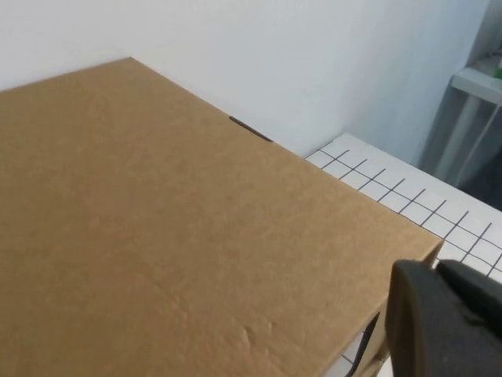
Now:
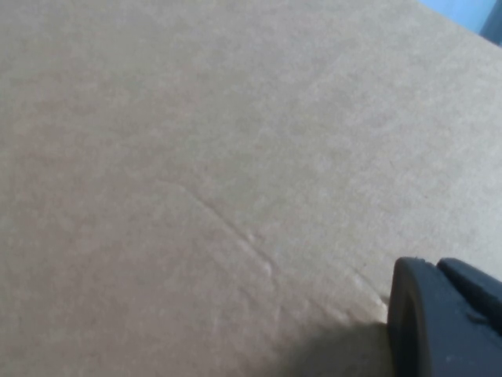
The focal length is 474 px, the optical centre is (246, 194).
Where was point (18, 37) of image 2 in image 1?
[55, 195]
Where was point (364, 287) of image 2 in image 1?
[237, 320]
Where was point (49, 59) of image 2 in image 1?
[73, 207]
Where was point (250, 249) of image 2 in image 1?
[179, 304]
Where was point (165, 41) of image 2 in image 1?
[138, 192]
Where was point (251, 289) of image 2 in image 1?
[178, 324]
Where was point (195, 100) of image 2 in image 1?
[154, 226]
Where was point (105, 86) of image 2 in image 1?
[104, 221]
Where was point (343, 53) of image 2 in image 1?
[243, 192]
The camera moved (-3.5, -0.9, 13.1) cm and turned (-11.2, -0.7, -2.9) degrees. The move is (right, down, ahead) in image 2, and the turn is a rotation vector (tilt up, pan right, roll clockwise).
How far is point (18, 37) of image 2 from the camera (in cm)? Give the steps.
Same point in image 1: (55, 195)
Lens distortion: small
Without the rotation = (55, 195) rotated by (11.2, 0.7, 2.9) degrees = (60, 92)
Disparity in y = 92 − 37 = 55 px
Pixels from centre = 92 − 194 = -102 px
Depth = (focal length × move down − pixels from centre × move ahead) ÷ disparity = (474 × (-0.9) − (-102) × 13.1) ÷ 55 = (-426.6 − (-1336.2)) ÷ 55 = 909.6 ÷ 55 = 16.5 cm
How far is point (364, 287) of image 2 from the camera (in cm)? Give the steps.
Same point in image 1: (237, 320)
Lens distortion: small
Without the rotation = (237, 320) rotated by (11.2, 0.7, 2.9) degrees = (239, 224)
Disparity in x = 239 − 364 = -125 px
Pixels from centre = 239 − 246 = -7 px
Depth = (focal length × move right − pixels from centre × move ahead) ÷ disparity = (474 × (-3.5) − (-7) × 13.1) ÷ (-125) = (-1659 − (-91.7)) ÷ (-125) = -1567.3 ÷ (-125) = 12.5 cm
